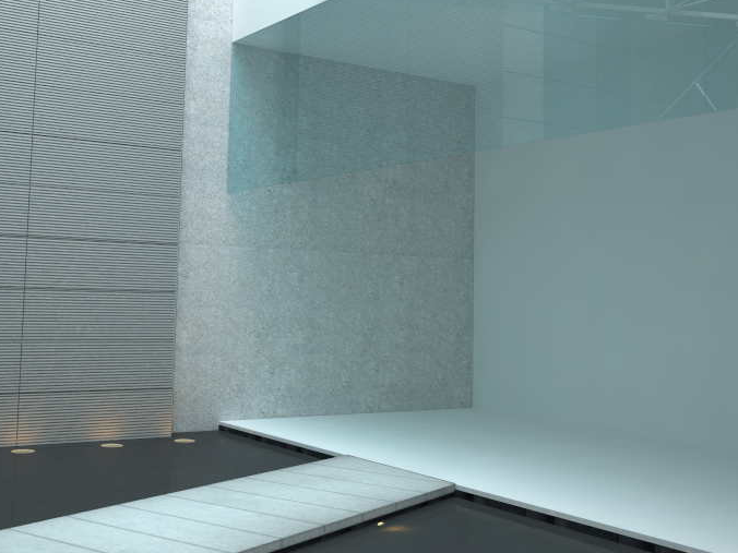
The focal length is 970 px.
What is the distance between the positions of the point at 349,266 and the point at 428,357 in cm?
103

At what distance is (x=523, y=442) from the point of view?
20.1 ft

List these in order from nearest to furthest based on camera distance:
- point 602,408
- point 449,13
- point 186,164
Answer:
1. point 449,13
2. point 186,164
3. point 602,408

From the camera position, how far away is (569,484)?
4.77 m

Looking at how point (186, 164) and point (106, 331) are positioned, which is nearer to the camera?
point (106, 331)

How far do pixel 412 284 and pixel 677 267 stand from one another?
206cm

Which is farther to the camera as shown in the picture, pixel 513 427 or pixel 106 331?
pixel 513 427

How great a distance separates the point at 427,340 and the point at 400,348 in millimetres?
275

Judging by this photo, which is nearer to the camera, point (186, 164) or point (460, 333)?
point (186, 164)

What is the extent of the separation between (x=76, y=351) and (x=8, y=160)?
1.23 m

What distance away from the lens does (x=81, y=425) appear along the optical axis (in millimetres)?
5891

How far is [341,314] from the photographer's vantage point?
7.26 meters

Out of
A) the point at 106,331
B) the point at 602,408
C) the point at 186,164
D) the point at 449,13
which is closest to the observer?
the point at 449,13

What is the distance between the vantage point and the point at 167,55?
20.4 ft

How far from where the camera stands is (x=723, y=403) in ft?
20.3

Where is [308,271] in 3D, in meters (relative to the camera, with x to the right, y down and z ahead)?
(-0.45, -0.04, 7.09)

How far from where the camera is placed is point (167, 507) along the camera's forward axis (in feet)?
12.9

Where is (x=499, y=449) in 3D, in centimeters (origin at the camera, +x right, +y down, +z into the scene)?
(76, 101, 579)

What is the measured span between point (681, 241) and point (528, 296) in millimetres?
1413

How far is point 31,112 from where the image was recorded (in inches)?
224

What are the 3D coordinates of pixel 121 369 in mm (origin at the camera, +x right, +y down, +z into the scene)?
(-1554, 583, 6053)

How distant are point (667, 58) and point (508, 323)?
13.5ft

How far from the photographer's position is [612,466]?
535 cm
